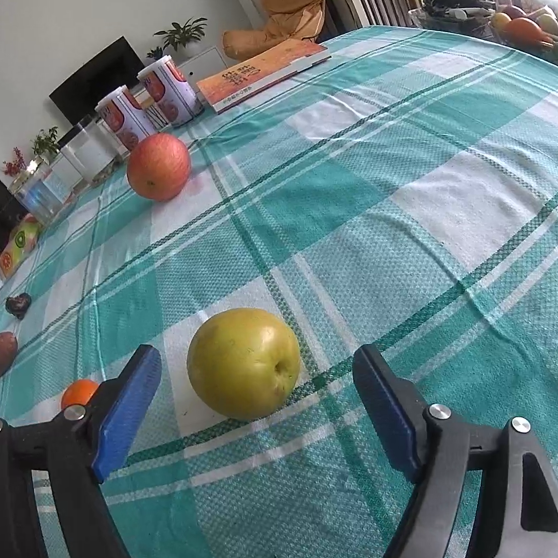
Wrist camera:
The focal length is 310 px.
Q1. Identify the one closer to the camera: the checked tablecloth at (427, 234) or the yellow pear at (244, 363). Format: JSON
A1. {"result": "yellow pear"}

Q2. width of the yellow pear at (244, 363) in mm? Format: JSON
A2. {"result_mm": 47}

Q3. How far does the checked tablecloth at (427, 234) sit from the red apple at (159, 166) in mm? Format: JSON
A3. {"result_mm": 231}

Q4. How far does the camera sit from the red apple at (159, 166) in mm? Format: JSON
A4. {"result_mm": 268}

Q5. I want to know how far the small orange at (78, 393) is from the camera. Give it in mm. Format: JSON
A5. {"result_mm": 162}

